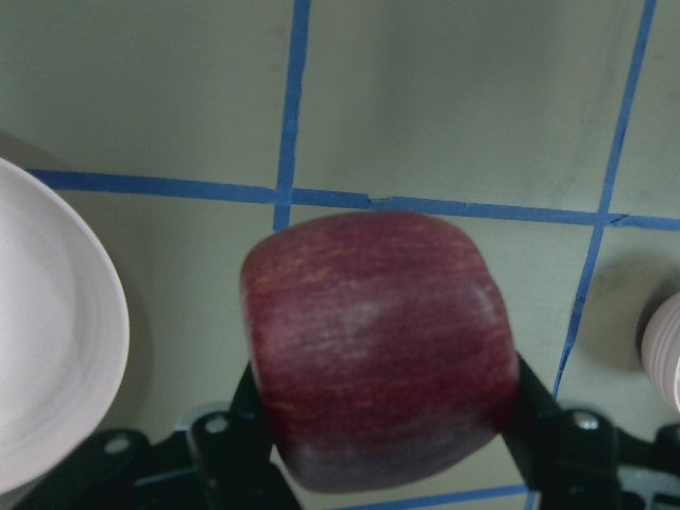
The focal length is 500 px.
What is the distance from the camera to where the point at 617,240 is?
38.3 cm

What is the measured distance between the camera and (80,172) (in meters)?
0.261

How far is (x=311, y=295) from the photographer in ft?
0.390

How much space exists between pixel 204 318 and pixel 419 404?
0.691 ft

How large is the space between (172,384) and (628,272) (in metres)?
0.349

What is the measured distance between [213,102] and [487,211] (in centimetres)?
19.1

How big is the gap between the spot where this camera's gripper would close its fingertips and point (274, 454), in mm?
131

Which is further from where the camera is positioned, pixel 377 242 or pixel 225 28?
pixel 225 28

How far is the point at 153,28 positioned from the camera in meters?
0.255

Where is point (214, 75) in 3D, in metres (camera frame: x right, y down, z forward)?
(-0.073, -0.096, 0.269)

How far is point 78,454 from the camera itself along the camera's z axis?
3.84 inches

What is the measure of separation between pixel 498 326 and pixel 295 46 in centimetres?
21.3

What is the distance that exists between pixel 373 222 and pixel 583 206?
0.941 ft

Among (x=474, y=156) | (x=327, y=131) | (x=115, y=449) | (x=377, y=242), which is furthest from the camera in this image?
(x=474, y=156)

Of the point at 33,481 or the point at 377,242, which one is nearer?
the point at 377,242

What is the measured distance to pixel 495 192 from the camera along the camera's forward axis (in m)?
0.340

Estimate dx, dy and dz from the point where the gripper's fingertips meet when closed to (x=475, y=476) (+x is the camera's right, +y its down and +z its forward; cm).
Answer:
(9.1, 14.2, 24.1)

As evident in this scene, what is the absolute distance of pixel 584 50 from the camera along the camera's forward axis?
0.333 m

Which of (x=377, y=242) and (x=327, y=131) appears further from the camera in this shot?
(x=327, y=131)

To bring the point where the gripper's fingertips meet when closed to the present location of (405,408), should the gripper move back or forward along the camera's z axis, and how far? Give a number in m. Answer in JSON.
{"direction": "back", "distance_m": 0.042}

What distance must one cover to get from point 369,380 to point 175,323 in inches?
8.32

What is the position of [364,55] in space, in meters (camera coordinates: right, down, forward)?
(0.009, -0.115, 0.290)

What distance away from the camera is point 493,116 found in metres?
0.325

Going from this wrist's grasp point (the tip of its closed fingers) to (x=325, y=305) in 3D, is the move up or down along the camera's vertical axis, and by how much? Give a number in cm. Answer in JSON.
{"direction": "up", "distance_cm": 2.6}

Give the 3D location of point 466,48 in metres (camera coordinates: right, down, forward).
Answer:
(0.073, -0.127, 0.308)

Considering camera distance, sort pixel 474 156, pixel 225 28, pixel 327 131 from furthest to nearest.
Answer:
pixel 474 156 > pixel 327 131 > pixel 225 28

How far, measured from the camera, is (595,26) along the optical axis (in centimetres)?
33.1
